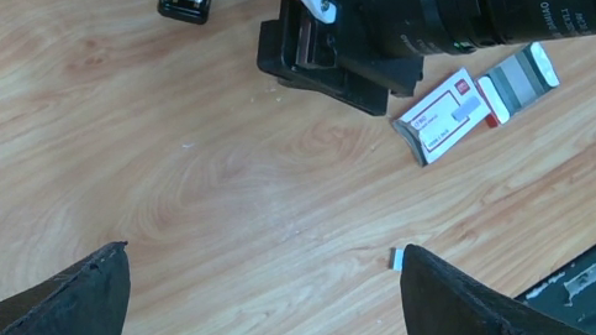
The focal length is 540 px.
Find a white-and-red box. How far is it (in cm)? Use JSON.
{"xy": [453, 109], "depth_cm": 37.7}
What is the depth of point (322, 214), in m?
0.357
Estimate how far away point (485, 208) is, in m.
0.391
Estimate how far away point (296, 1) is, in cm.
23.0
